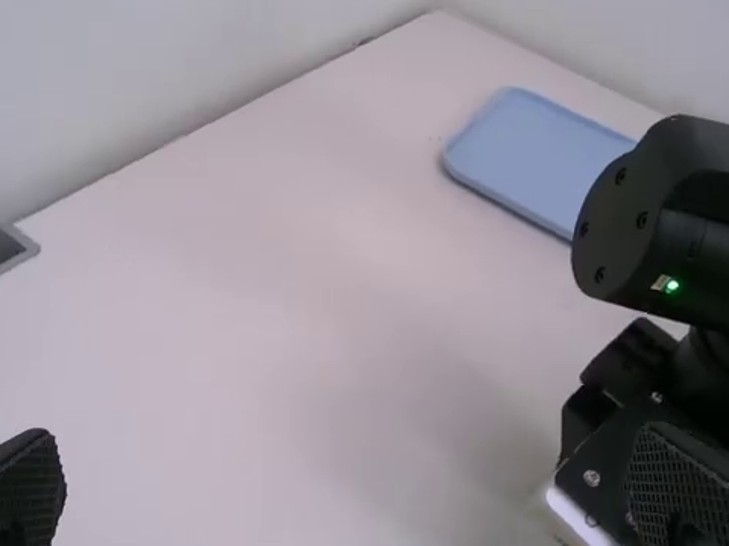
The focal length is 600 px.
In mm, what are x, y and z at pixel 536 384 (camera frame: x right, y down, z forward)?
(120, 77, 421)

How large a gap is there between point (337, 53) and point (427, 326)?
44.4cm

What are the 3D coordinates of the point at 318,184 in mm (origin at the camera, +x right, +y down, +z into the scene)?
(-40, -77, 510)

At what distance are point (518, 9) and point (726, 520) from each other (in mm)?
938

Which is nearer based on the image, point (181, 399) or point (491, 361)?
point (181, 399)

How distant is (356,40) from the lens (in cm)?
75.5

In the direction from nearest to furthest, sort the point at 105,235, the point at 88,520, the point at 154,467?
the point at 88,520 → the point at 154,467 → the point at 105,235

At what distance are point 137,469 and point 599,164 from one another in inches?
23.09

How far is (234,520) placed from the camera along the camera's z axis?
0.296 metres

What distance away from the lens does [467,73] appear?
2.534 ft

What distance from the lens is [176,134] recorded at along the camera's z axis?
0.528 m

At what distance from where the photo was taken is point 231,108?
586 millimetres

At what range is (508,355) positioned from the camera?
43.2 centimetres

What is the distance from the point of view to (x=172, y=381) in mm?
340

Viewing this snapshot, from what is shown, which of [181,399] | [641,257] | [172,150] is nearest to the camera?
[641,257]

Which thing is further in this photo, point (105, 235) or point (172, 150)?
point (172, 150)

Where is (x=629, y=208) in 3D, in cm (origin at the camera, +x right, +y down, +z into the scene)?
(9.3, -2.3, 21.0)

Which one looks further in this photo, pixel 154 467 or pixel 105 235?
pixel 105 235

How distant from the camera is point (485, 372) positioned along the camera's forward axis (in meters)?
0.415

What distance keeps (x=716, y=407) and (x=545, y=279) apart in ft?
0.852

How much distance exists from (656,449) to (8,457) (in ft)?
0.304

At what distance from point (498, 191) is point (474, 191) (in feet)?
0.076

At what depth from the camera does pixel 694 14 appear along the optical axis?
777mm
